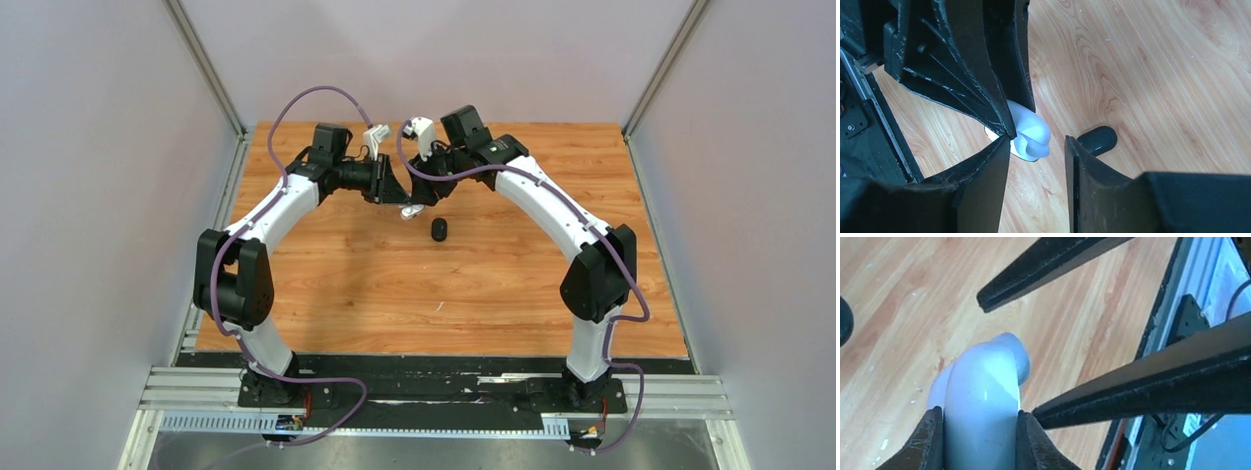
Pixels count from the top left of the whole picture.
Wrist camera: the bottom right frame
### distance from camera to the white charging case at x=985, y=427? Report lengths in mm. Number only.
131

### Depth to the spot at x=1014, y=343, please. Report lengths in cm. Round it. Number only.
15

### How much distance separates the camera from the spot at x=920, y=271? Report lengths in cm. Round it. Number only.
37

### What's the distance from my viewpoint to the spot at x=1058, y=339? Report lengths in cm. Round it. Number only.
48

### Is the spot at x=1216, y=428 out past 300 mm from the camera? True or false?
true

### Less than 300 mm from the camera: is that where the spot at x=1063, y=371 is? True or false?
false

